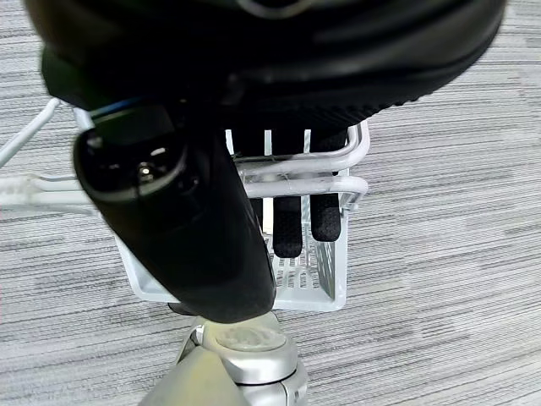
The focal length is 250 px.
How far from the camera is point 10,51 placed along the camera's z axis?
54.7cm

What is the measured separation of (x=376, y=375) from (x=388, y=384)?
0.104ft

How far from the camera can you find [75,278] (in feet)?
1.640

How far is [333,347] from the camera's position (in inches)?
21.34

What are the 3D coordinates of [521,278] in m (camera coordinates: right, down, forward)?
(0.623, 0.167, 0.624)

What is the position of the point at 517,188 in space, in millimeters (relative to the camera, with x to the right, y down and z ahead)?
(651, -60, 664)

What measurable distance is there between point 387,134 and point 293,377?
1.936 ft

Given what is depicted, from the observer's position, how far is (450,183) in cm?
64.0

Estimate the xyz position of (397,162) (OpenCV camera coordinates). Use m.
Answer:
(0.316, -0.120, 0.629)

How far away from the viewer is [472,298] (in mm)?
599

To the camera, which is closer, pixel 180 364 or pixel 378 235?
pixel 180 364

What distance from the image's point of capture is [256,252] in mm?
69

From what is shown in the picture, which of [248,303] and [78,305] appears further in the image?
[78,305]

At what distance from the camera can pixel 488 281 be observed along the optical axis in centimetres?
61.2

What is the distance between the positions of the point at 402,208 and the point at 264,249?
2.053ft

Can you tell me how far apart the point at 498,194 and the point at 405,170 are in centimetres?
26.1

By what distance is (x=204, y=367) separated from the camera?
210 millimetres

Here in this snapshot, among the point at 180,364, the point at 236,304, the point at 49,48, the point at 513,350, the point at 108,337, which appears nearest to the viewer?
the point at 49,48

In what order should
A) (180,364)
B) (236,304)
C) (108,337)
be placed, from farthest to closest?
(108,337) → (180,364) → (236,304)

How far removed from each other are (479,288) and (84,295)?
86.9 centimetres

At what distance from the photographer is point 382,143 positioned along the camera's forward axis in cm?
63.2

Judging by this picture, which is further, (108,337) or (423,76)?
(108,337)

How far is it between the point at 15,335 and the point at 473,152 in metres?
1.096
